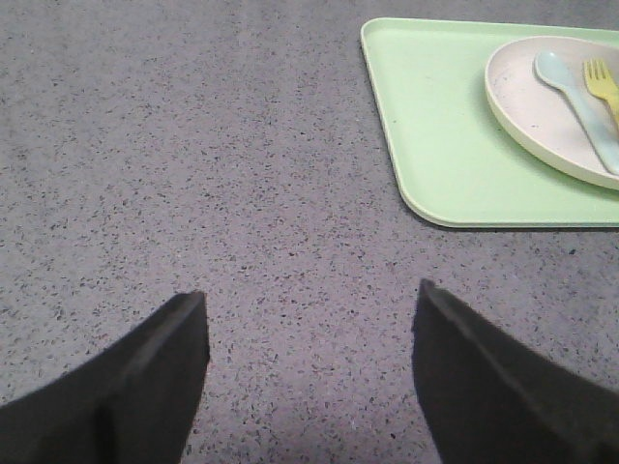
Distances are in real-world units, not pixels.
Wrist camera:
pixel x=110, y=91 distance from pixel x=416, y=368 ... 36.0 cm
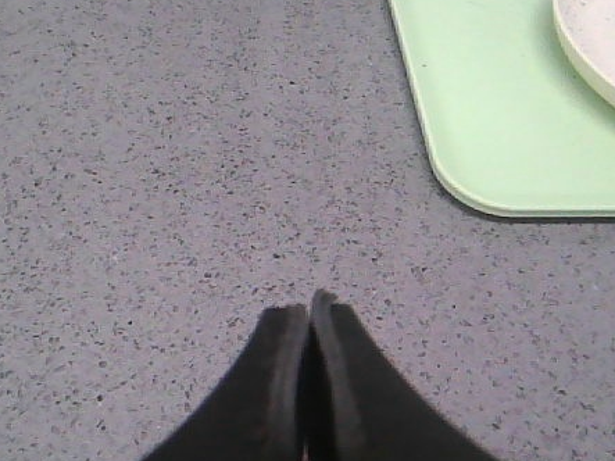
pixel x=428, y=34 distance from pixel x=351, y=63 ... 5.8 cm
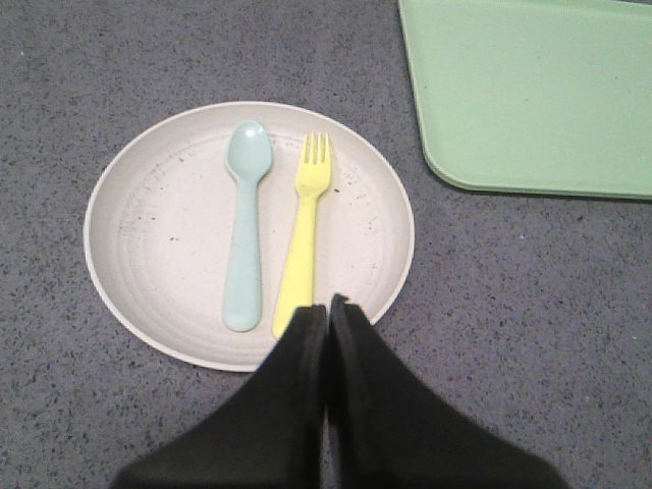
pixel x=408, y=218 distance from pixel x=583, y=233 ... 14.1 cm
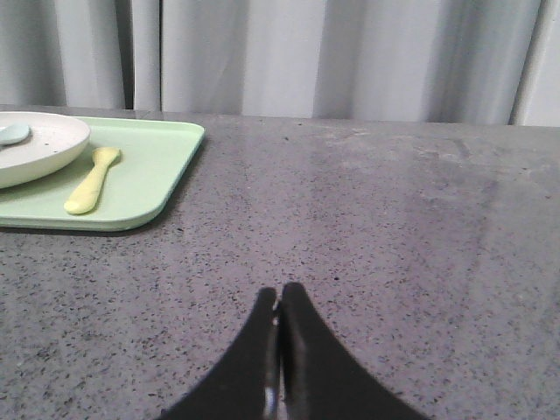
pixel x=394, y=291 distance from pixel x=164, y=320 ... 13.7 cm
